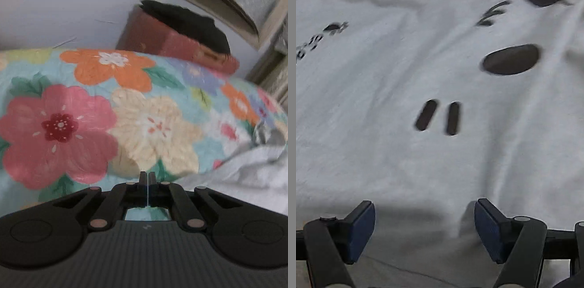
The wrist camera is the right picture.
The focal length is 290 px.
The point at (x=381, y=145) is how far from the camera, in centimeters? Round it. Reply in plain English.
The point at (x=381, y=145) lies at roughly 21 cm from the camera.
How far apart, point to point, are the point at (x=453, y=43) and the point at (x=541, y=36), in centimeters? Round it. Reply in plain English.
The vector from the point at (x=453, y=43) to the point at (x=541, y=36) has a length of 8 cm.
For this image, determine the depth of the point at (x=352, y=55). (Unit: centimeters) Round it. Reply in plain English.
The distance from the camera to the point at (x=352, y=55) is 31 cm.
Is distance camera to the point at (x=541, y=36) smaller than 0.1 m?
No
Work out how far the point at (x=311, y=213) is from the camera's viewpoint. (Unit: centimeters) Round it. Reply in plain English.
In camera coordinates, the point at (x=311, y=213) has a depth of 19 cm.
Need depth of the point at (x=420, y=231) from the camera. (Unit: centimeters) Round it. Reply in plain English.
Measured from the camera, the point at (x=420, y=231) is 16 cm away.
